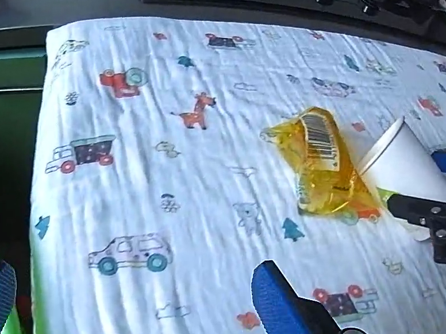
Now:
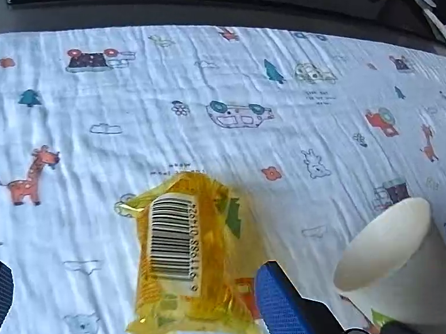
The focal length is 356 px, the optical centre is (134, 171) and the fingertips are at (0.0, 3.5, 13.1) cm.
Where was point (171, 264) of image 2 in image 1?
[322, 149]
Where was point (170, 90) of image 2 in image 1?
[284, 67]
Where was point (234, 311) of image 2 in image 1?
[351, 201]
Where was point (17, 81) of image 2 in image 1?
[172, 49]
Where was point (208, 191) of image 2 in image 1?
[330, 118]
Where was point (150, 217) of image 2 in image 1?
[303, 122]
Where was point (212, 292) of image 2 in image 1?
[346, 170]
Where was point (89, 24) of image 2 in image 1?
[214, 18]
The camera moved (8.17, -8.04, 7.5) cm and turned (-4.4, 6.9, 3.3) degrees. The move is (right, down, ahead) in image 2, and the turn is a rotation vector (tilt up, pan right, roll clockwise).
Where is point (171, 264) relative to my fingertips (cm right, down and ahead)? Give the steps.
Same point in image 1: (322, 149)
Lens distortion: significant, but it mostly cancels in the depth
Corrected for the turn = (322, 149) rotated by (4.4, -6.9, -3.3) degrees = (269, 114)
Parallax in y = 114 − 264 = -150 px
Pixels from centre = 114 − 171 = -57 px
Depth = (focal length × move down − pixels from centre × move ahead) / parallax = (356 × (-8.04) − (-57) × 7.5) / (-150) = (-2862.24 − (-427.5)) / (-150) = -2434.74 / (-150) = 16.2 cm
Right of the camera ≈ 1.7 cm
Down from the camera ≈ 4.4 cm
From the fingertips = (right, down, depth) − fingertips = (1.7, 4.4, 16.2) − (0.0, 3.5, 13.1) = (1.7, 0.9, 3.1) cm
Between the fingers? no
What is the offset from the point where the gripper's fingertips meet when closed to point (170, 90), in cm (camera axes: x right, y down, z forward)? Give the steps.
Same point in image 1: (284, 67)
Lens distortion: too large to triangulate
Depth by eye ≈ 27.3 cm
Right of the camera = (x − centre x) × depth / focal length = (170 − 134) × 27.3 / 356 = 2.8 cm
Down from the camera = (y − centre y) × depth / focal length = (90 − 171) × 27.3 / 356 = -6.2 cm
From the fingertips = (right, down, depth) − fingertips = (2.8, -6.2, 27.3) − (0.0, 3.5, 13.1) = (2.8, -9.7, 14.2) cm
Between the fingers? no
